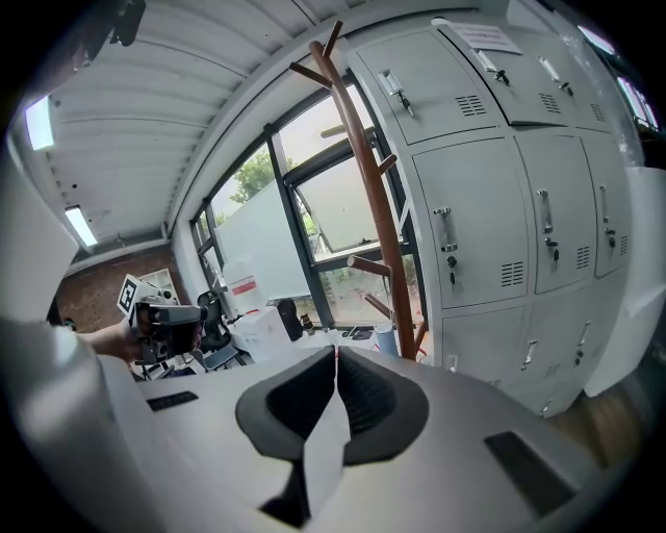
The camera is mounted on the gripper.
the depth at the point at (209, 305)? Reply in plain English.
The point at (209, 305) sits 6.1ft from the camera.

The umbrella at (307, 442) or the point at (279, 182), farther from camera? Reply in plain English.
I don't see any umbrella in this image.

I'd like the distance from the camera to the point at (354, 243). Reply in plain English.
The point at (354, 243) has a depth from the camera of 5.0ft.

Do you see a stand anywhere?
yes

